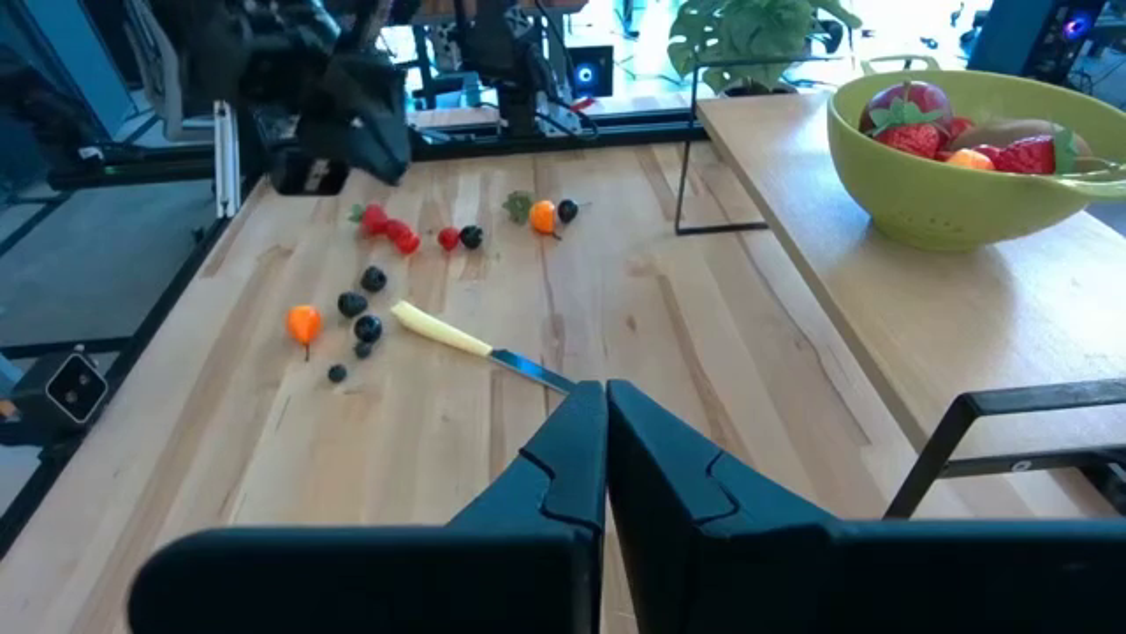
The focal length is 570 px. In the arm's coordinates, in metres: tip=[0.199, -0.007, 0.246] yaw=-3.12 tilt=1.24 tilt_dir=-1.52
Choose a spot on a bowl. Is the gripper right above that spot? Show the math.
Bowl: pixel (943, 208)
Where the gripper would land: below the image
Gap right in the image ≈ 0.176 m
Gap up in the image ≈ 0.182 m
Image right, in the arm's axes = (cos(yaw), sin(yaw)) = (cos(-3.12), sin(-3.12)) = (-1.000, -0.022)
Image up, in the arm's axes = (-sin(yaw), cos(yaw)) = (0.022, -1.000)
Move = gap right * image right + gap up * image up = 0.176 * (-1.000, -0.022) + 0.182 * (0.022, -1.000) = (-0.172, -0.186) m
New position = tip + move = (0.199, -0.007) + (-0.172, -0.186) = (0.027, -0.193) m
Length of the move = sqrt((-0.172)^2 + (-0.186)^2) = 0.253 m
Lined up (within 0.02 m)? 0.253 >= 0.02, so no
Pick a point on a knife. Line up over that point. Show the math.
Knife: pixel (412, 317)
Where the gripper would land: below the image
Gap right in the image ≈ -0.165 m
Gap up in the image ≈ 0.324 m
Image right, in the arm's axes = (cos(yaw), sin(yaw)) = (cos(-3.12), sin(-3.12)) = (-1.000, -0.022)
Image up, in the arm's axes = (-sin(yaw), cos(yaw)) = (0.022, -1.000)
Move = gap right * image right + gap up * image up = -0.165 * (-1.000, -0.022) + 0.324 * (0.022, -1.000) = (0.172, -0.320) m
New position = tip + move = (0.199, -0.007) + (0.172, -0.320) = (0.371, -0.327) m
Length of the move = sqrt(0.172^2 + (-0.320)^2) = 0.363 m
Lined up already (within 0.02 m)? 0.363 >= 0.02, so no
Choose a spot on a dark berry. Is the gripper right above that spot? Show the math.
Dark berry: pixel (370, 326)
Where the gripper would land: below the image
Gap right in the image ≈ -0.198 m
Gap up in the image ≈ 0.308 m
Image right, in the arm's axes = (cos(yaw), sin(yaw)) = (cos(-3.12), sin(-3.12)) = (-1.000, -0.022)
Image up, in the arm's axes = (-sin(yaw), cos(yaw)) = (0.022, -1.000)
Move = gap right * image right + gap up * image up = -0.198 * (-1.000, -0.022) + 0.308 * (0.022, -1.000) = (0.205, -0.304) m
New position = tip + move = (0.199, -0.007) + (0.205, -0.304) = (0.404, -0.311) m
Length of the move = sqrt(0.205^2 + (-0.304)^2) = 0.367 m
Lined up (within 0.02 m)? 0.367 >= 0.02, so no
